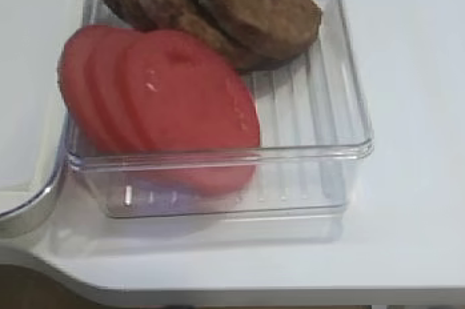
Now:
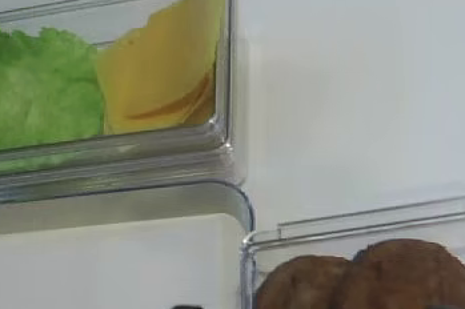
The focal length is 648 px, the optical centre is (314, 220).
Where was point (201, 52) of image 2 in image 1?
out of view
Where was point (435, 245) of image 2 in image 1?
out of view
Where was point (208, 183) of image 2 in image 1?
out of view
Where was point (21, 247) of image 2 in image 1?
out of view
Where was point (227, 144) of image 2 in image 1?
out of view
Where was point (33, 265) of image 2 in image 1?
out of view
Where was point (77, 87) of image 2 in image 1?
out of view
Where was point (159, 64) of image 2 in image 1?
out of view
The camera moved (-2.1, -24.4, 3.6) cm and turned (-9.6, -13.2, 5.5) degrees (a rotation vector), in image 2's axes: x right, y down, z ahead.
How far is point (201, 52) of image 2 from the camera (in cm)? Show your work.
In image 1: out of view, so can't triangulate
Estimated depth ≈ 37.1 cm
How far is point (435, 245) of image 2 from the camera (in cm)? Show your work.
In image 1: out of view, so can't triangulate
Estimated depth ≈ 32.0 cm
